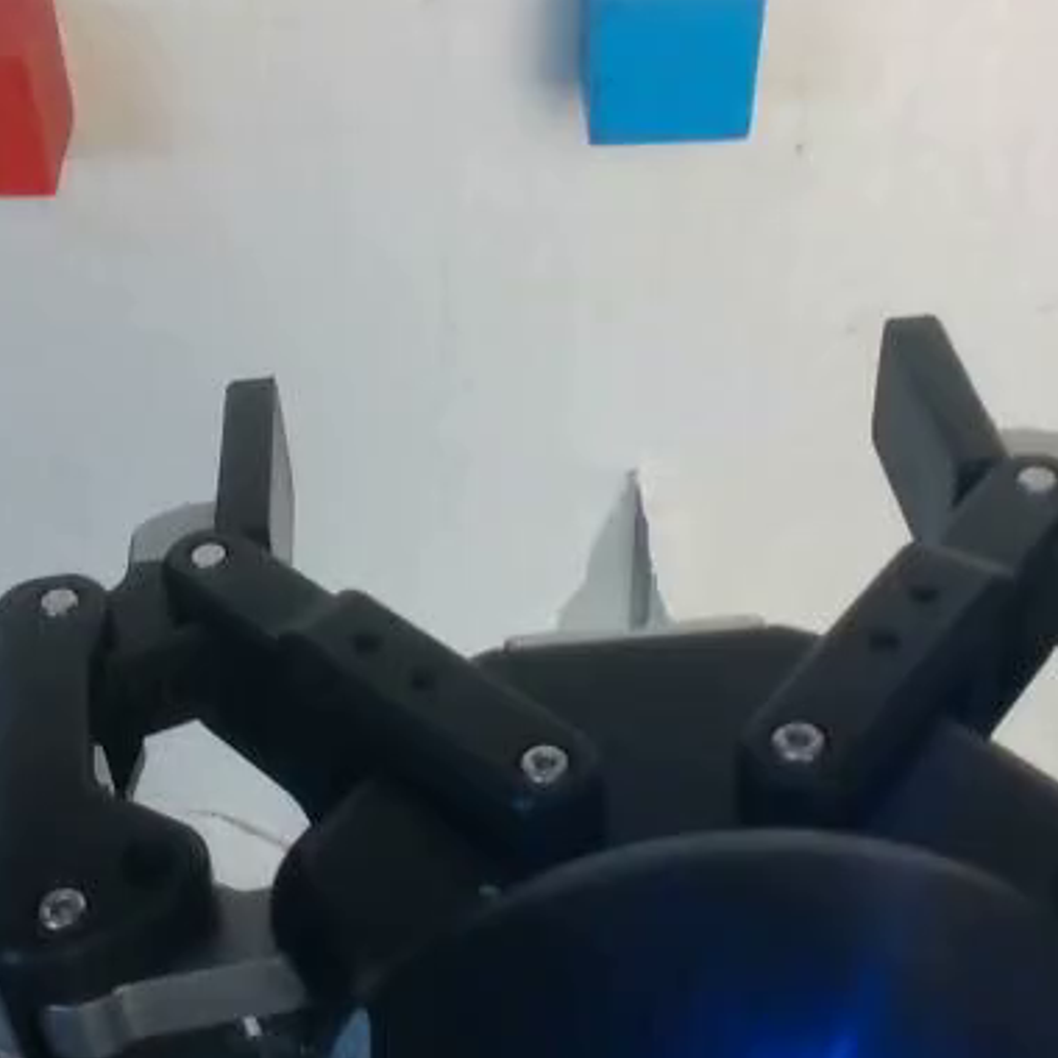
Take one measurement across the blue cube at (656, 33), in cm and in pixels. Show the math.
Physical span ≈ 5.1 cm
Edges: (580, 33), (758, 33)
Span in the image = 758 - 580 = 178 px
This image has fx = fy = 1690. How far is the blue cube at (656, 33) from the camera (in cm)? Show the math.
Distance from the camera = focal length · physical span / span in the image = 1690 · 5.1 / 178 = 48.4 cm
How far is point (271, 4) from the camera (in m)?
0.549
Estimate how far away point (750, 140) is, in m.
0.582
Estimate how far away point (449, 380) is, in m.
0.659
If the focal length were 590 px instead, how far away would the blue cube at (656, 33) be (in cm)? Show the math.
Distance from the camera = focal length · physical span / span in the image = 590 · 5.1 / 178 = 16.9 cm
